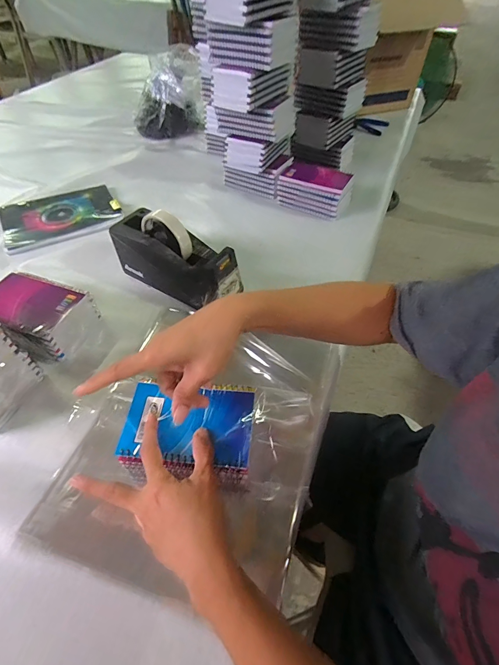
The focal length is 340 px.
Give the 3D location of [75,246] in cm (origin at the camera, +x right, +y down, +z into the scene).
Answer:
(-31.9, -15.6, 62.5)

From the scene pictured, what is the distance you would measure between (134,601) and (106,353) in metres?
0.296

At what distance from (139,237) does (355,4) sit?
0.556 meters

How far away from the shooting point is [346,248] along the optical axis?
689mm

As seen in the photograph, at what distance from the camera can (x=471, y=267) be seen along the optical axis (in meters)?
1.784

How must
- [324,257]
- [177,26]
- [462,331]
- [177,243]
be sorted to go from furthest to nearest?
[177,26], [324,257], [177,243], [462,331]

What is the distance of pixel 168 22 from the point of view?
6.653 ft

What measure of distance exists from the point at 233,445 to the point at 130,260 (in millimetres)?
344

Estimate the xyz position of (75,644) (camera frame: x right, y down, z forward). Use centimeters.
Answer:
(-14.9, 26.6, 29.2)

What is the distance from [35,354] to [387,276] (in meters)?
1.559

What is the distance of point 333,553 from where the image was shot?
548 millimetres

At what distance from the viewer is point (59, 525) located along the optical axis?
13.57 inches

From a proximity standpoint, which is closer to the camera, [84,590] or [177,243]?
[84,590]

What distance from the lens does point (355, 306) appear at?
1.171 feet

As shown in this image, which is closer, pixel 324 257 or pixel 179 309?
pixel 179 309

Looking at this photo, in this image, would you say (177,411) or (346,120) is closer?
(177,411)

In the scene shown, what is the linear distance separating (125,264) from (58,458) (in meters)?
0.304

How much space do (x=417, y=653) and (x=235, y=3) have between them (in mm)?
861

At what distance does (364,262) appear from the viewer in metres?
0.692

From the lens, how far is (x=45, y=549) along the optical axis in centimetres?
32.4

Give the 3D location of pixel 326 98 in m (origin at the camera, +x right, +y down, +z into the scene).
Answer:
(0.158, -0.479, 0.698)

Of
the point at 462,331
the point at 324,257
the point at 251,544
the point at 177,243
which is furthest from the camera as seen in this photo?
the point at 324,257

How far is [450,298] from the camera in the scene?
0.998 feet
